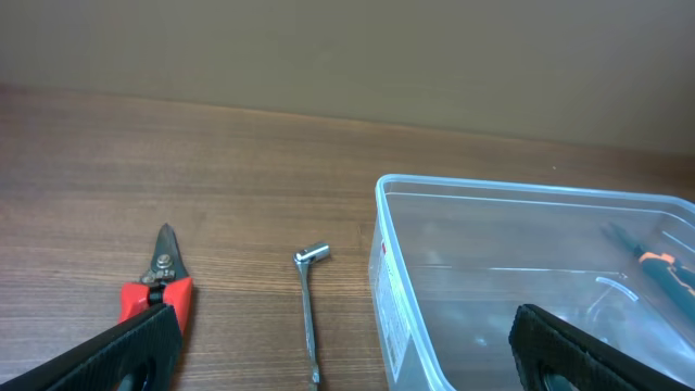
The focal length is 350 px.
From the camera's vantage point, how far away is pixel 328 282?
31.5 centimetres

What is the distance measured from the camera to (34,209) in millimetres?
335

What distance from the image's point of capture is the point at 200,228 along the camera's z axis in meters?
0.35

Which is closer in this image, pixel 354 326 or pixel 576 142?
pixel 354 326

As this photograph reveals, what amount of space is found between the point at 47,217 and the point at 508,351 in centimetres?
42.9

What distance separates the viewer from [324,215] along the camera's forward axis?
0.39 metres

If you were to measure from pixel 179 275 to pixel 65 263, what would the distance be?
0.10 meters

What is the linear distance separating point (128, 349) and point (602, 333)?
376 mm

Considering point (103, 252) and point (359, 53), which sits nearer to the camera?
point (103, 252)

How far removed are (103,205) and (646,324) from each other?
1.780 ft

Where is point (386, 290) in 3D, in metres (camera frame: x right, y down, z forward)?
(0.026, 0.064, 0.242)

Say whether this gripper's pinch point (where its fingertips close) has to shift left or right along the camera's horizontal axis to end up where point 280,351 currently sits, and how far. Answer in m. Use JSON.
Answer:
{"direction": "left", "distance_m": 0.048}

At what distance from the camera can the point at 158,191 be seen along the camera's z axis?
383mm

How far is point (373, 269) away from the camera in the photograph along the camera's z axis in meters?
0.31

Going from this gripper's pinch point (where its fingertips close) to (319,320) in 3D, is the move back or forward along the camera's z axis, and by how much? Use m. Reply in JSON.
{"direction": "forward", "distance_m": 0.187}

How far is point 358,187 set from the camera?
1.472 feet

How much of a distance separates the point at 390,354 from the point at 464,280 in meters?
0.14

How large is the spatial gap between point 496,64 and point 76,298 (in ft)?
2.06

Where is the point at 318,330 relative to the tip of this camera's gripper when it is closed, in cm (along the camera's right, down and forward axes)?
(-2.2, 7.1, 18.0)

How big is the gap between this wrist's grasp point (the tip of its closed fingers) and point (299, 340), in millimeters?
190

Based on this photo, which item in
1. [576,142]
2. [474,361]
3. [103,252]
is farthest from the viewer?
[576,142]

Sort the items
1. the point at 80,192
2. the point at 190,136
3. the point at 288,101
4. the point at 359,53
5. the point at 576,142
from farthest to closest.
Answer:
the point at 576,142 → the point at 288,101 → the point at 359,53 → the point at 190,136 → the point at 80,192

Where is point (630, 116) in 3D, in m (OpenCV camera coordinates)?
(0.535, -0.152, 0.661)

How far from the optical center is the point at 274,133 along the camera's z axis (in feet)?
1.75

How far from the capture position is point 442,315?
0.993ft

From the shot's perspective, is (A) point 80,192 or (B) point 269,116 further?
(B) point 269,116

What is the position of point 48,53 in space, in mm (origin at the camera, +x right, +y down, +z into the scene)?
(-450, -215, 523)
